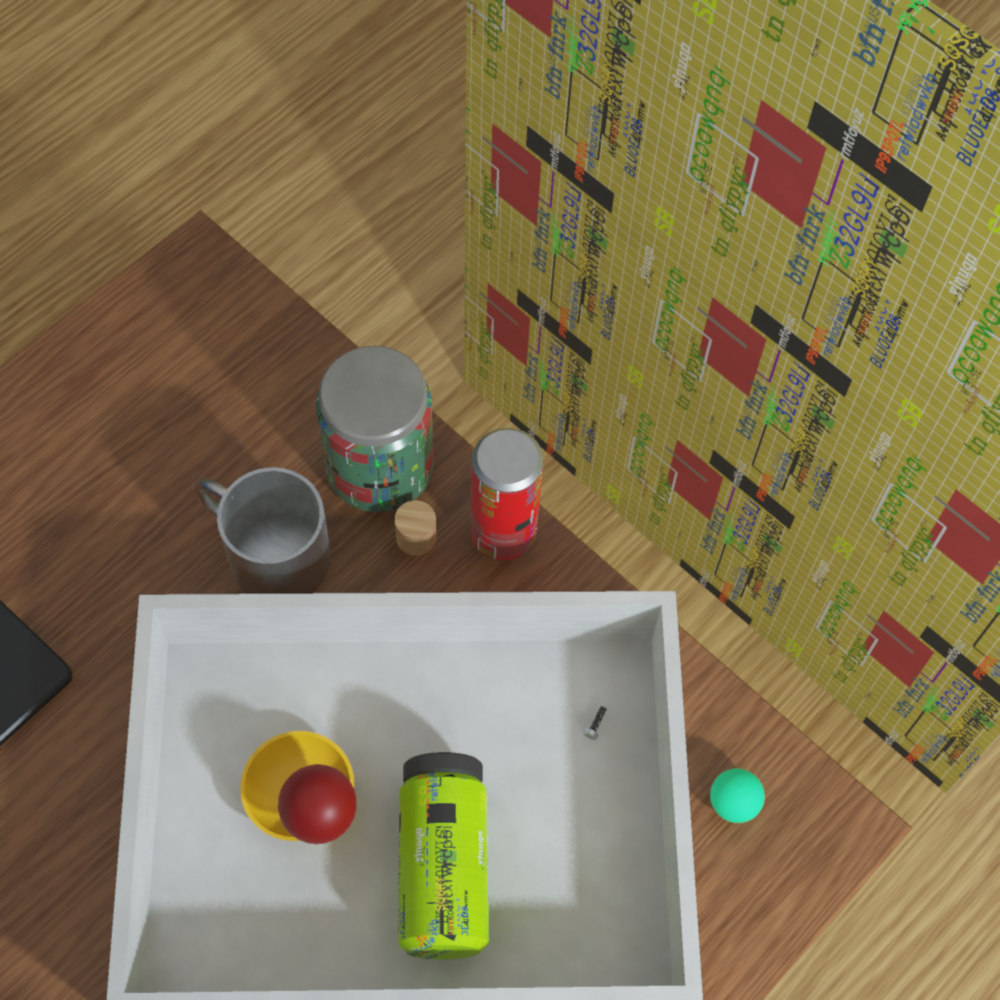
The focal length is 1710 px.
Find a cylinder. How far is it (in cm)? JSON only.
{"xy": [415, 527], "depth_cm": 134.7}
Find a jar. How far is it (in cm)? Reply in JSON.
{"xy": [443, 857], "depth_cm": 120.1}
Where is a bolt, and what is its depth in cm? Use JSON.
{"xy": [595, 724], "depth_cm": 130.5}
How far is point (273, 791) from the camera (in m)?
1.280
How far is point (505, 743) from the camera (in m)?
1.305
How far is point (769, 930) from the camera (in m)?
1.251
